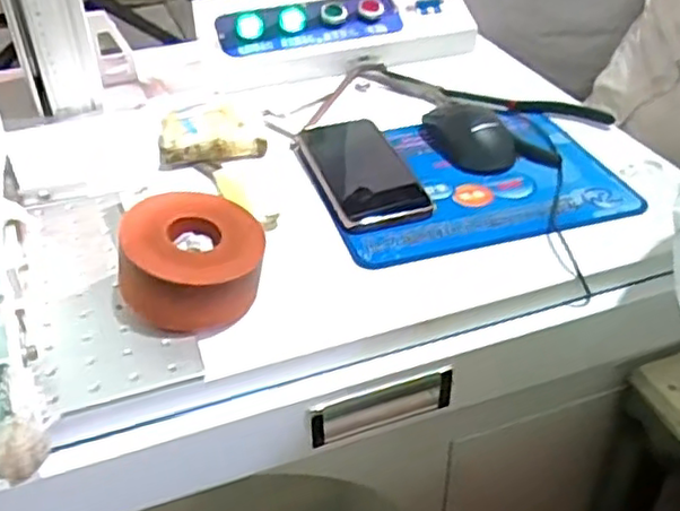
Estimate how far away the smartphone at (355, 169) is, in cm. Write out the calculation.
Edge pixels: (297, 134), (431, 213)
True span across the view: about 13.8 cm
Apparent span = sqrt((431 - 297)^2 + (213 - 134)^2) = 156 px
Focal length: about 730 px
Distance from the camera = focal length * true span / apparent span = 730 * 13.8 / 156 = 64.6 cm
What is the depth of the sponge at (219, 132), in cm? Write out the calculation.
Edge pixels: (159, 152), (266, 139)
True span across the view: about 10.2 cm
Apparent span = sqrt((266 - 159)^2 + (152 - 139)^2) = 108 px
Distance from the camera = focal length * true span / apparent span = 730 * 10.2 / 108 = 68.9 cm
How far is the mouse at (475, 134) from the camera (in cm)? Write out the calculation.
Edge pixels: (423, 137), (513, 137)
True span across the view: about 8.5 cm
Apparent span = 513 - 423 = 90 px
Distance from the camera = focal length * true span / apparent span = 730 * 8.5 / 90 = 68.9 cm
